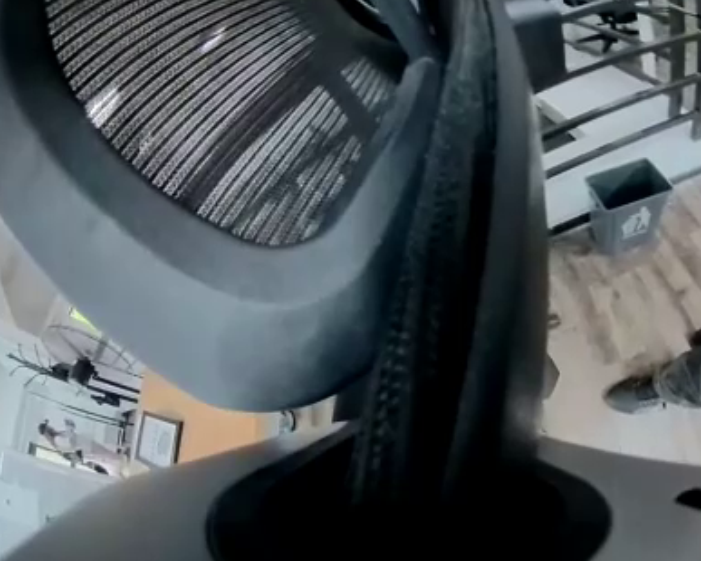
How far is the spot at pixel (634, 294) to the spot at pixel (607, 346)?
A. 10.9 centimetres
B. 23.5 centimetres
B
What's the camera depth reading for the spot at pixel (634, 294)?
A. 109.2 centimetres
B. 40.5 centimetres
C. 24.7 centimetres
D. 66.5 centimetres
D
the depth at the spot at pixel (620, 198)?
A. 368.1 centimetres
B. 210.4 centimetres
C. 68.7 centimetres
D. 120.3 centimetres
C
